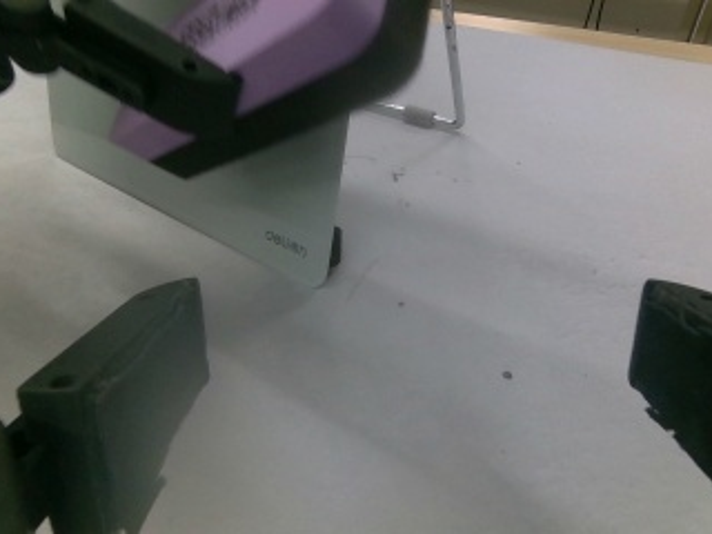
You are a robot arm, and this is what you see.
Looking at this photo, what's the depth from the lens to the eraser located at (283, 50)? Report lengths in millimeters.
106
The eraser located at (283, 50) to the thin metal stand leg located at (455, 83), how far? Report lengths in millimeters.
166
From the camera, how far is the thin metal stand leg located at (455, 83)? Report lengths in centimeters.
25.0
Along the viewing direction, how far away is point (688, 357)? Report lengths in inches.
2.7
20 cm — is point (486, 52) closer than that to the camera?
nope
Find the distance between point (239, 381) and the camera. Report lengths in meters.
0.161
